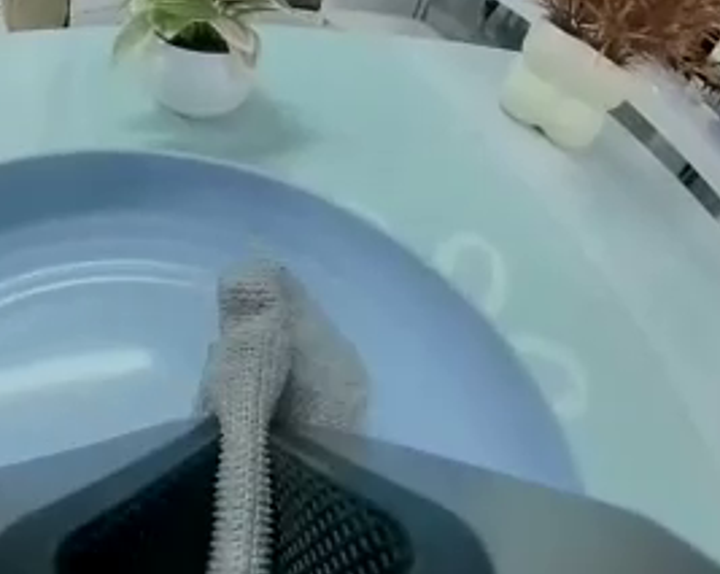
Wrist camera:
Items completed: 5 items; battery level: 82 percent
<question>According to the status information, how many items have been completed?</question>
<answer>5 items</answer>
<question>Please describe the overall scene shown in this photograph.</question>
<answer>A large, shallow, round blue dish rests on a pale green surface, with a dark gripper extending over it from the lower edge of the view. A grey, knitted-looking object with a ribbed texture is visible at the gripper, above the dish. Two potted plants stand towards the back, one with green leaves and the other with reddish-brown foliage.</answer>
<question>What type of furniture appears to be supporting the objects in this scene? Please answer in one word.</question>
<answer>Table</answer>
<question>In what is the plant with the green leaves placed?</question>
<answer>In a white pot</answer>
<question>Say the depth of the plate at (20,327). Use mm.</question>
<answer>102</answer>
